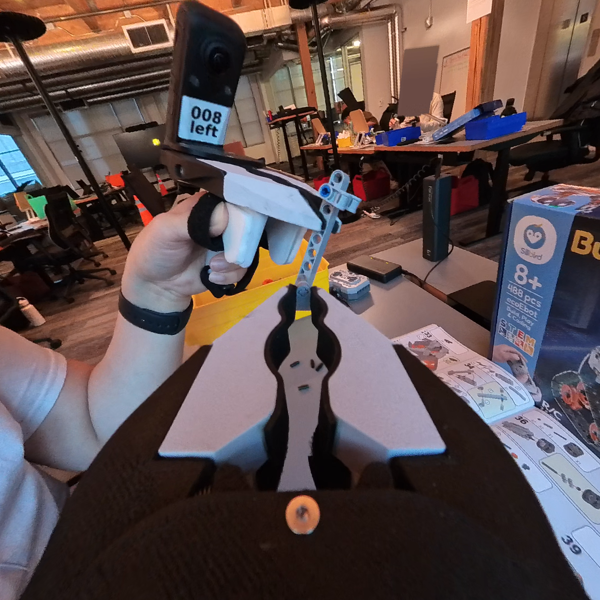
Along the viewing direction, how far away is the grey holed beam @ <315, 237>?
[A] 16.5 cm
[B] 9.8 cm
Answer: [A]
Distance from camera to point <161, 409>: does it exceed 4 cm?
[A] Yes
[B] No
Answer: [A]
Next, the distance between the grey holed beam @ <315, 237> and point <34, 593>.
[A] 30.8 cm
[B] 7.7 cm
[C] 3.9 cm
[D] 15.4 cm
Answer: [D]
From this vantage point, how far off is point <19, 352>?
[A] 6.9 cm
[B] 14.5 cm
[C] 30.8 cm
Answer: [C]
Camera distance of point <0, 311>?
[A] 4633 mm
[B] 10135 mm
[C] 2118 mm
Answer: [C]
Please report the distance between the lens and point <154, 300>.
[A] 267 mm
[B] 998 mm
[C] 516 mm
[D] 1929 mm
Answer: [A]
